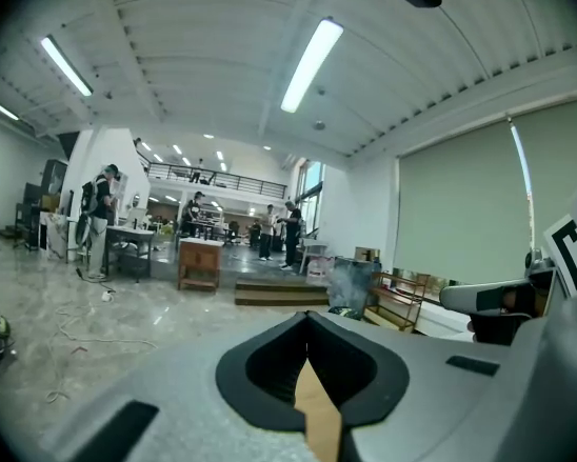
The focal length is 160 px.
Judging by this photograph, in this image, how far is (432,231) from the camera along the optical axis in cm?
156.3

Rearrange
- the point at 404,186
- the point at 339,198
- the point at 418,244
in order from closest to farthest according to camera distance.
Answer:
the point at 418,244, the point at 404,186, the point at 339,198

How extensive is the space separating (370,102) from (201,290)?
3568 mm

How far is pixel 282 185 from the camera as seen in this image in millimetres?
5249

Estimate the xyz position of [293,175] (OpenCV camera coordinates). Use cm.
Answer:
(14.5, -189.5, 525.8)

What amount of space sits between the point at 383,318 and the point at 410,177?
2026 millimetres

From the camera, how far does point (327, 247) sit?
362.8 centimetres

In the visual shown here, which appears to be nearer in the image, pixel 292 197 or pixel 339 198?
pixel 339 198

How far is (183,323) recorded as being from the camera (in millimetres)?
1328

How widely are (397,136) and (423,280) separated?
80.71 inches

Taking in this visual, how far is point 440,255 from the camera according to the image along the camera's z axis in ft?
4.64

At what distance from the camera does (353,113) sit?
6.152ft

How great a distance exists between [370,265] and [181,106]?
381.9 cm

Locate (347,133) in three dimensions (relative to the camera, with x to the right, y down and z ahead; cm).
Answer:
(98.0, -167.9, 236.3)

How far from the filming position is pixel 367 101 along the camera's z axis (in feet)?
5.23

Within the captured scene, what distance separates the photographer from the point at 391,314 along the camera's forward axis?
1706mm

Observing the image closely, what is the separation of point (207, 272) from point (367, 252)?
260.1 centimetres

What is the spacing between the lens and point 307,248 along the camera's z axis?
3338 mm

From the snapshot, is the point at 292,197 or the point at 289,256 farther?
the point at 292,197

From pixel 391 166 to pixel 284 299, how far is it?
2.62 meters

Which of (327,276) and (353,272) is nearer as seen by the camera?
(353,272)

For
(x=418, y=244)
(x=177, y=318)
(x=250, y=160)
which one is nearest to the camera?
(x=177, y=318)

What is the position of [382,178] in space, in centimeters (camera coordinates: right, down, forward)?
(150.9, -86.8, 226.7)
